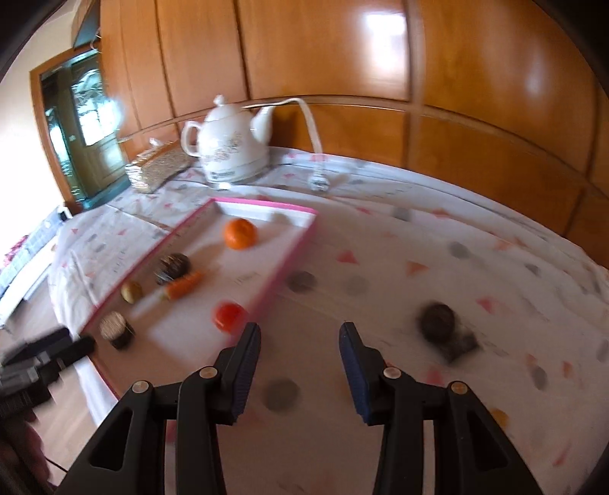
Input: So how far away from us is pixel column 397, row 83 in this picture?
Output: 0.287 m
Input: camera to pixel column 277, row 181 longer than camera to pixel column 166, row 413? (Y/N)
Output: Y
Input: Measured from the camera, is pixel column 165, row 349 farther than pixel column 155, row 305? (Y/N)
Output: N
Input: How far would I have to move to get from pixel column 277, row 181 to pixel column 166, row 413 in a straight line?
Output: 0.435 m
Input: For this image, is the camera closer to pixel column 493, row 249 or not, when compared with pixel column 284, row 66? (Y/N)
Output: Y
